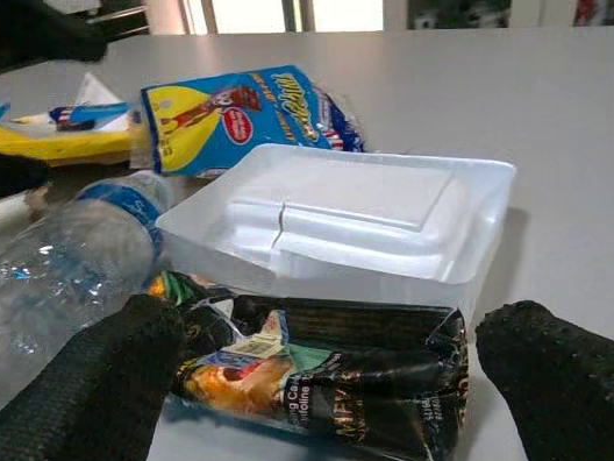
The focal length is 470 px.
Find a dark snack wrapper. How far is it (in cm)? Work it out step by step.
Location: (363, 375)
Endpoints: (297, 431), (314, 300)
Apparent size = sqrt((314 - 297)^2 + (431 - 300)^2) = 132 px
Actual size: about 4.0 cm
Distance from the camera = focal length * actual size / apparent size = 470 * 4.0 / 132 = 14.2 cm
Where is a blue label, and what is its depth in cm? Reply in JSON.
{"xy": [123, 197], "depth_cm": 21.6}
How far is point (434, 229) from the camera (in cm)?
18.4
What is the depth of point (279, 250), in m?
0.19
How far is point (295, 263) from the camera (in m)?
0.18
